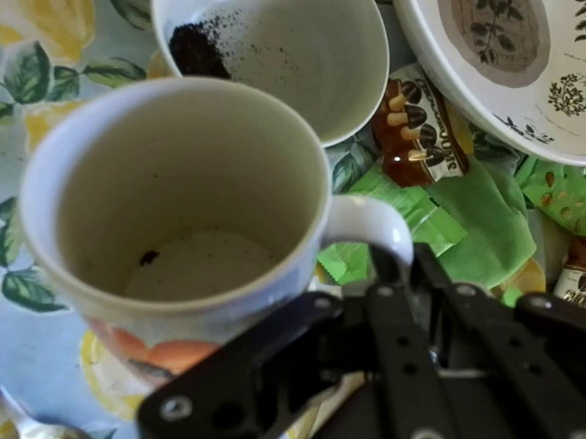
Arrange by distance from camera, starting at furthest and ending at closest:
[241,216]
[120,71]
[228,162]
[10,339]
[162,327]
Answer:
1. [120,71]
2. [10,339]
3. [241,216]
4. [228,162]
5. [162,327]

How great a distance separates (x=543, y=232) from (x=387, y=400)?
399 millimetres

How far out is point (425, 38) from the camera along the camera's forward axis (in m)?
0.297

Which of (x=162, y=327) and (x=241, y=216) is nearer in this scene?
(x=162, y=327)

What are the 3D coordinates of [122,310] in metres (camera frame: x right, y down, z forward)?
(-0.039, 0.021, 0.107)

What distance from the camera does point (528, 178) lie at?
397 millimetres

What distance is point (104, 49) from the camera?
0.278 metres

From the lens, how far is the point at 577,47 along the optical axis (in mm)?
449

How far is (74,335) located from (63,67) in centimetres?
15.2

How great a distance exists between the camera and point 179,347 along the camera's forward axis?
123 millimetres

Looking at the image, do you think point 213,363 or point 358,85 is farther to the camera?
point 358,85

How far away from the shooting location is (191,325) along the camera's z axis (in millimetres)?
114

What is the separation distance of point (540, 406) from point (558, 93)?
17.69 inches

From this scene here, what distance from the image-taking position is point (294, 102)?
1.030 ft

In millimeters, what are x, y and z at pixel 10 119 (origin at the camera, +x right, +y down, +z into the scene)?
(-153, -54, 254)

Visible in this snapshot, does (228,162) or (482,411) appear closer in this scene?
(482,411)

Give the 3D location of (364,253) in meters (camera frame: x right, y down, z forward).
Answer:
(0.050, 0.024, 0.311)

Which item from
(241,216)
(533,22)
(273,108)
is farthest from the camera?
(533,22)

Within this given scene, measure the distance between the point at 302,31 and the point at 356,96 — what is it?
7.2cm

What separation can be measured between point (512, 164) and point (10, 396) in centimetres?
39.7

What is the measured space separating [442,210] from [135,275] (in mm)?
230

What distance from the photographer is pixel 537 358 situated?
0.089m

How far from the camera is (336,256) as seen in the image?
0.309 m
